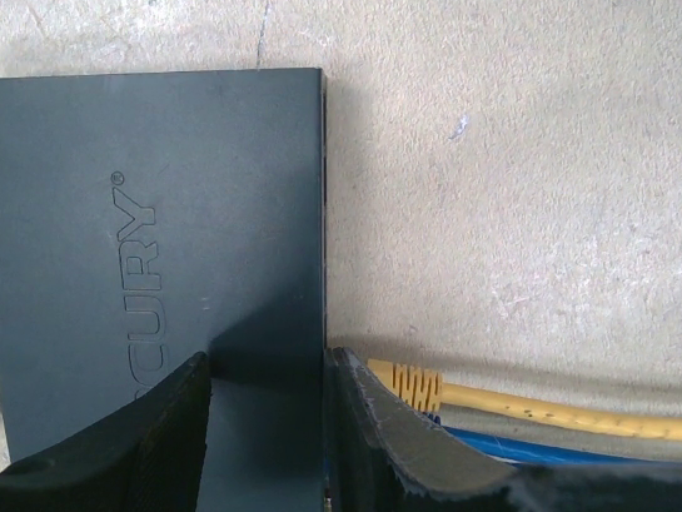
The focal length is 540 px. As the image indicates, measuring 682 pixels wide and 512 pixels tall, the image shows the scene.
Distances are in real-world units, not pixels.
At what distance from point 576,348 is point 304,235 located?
0.299ft

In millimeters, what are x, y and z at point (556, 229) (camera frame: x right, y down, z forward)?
(61, -7, 157)

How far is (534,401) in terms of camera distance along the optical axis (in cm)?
15.6

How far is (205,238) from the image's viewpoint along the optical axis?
0.136 metres

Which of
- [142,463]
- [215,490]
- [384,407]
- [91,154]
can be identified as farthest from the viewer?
[215,490]

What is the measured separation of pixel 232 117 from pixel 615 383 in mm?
137

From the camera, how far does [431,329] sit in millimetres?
166

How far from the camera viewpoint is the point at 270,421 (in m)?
0.148

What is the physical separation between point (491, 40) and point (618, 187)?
5.4 centimetres

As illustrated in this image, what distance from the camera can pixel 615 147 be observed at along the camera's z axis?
152mm

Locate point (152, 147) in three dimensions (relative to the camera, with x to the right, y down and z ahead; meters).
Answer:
(-0.047, -0.027, 0.131)

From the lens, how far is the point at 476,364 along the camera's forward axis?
0.168 m

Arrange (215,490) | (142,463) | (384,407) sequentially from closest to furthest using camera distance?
(142,463), (384,407), (215,490)

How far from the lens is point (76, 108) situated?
0.424 feet

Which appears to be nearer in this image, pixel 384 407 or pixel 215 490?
pixel 384 407

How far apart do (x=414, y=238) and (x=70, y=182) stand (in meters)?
0.096

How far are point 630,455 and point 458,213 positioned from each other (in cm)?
9.5

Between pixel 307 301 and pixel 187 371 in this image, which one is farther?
pixel 307 301

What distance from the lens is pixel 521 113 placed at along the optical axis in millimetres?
151

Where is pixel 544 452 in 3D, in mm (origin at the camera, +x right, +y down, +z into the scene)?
(60, 58, 162)

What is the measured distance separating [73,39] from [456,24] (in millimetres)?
108

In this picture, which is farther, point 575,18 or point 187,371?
point 575,18

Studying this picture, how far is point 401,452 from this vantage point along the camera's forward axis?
0.078 metres
